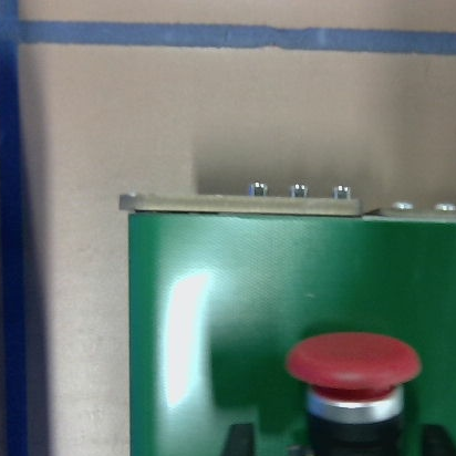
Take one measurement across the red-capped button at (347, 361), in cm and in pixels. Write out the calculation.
Physical span ≈ 4.1 cm
Edge pixels: (287, 361), (420, 361)
Apparent span = 420 − 287 = 133 px
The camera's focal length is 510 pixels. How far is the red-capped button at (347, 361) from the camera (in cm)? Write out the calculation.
Distance from the camera = focal length × physical span / apparent span = 510 × 4.1 / 133 = 15.7 cm
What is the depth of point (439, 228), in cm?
17.5
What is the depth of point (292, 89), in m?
0.236
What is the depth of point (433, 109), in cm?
23.8
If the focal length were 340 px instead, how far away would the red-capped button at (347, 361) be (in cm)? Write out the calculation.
Distance from the camera = focal length × physical span / apparent span = 340 × 4.1 / 133 = 10.5 cm
